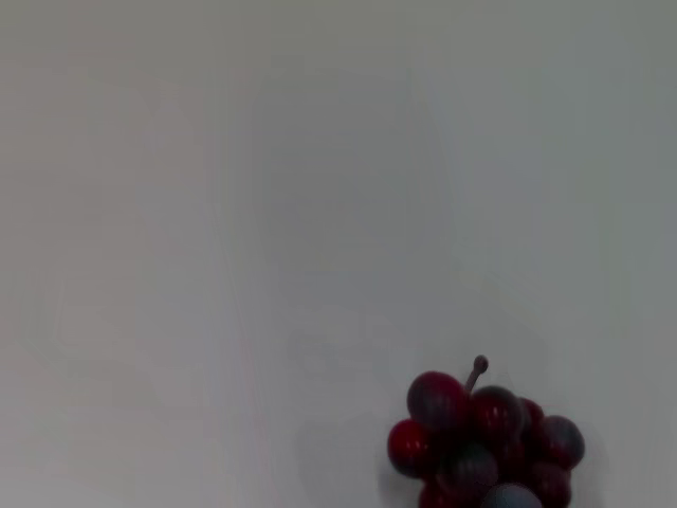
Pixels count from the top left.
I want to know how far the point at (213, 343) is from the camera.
Approximately 302 mm.
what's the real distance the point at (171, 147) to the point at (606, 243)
Approximately 230 mm.
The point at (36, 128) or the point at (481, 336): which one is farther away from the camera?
The point at (36, 128).
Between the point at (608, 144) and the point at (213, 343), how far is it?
Approximately 227 mm.
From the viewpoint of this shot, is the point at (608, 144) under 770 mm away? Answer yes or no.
Yes.
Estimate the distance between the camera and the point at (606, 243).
Approximately 316 mm.
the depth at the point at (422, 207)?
Approximately 329 mm.
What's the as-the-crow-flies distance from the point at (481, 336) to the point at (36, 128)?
Approximately 264 mm.
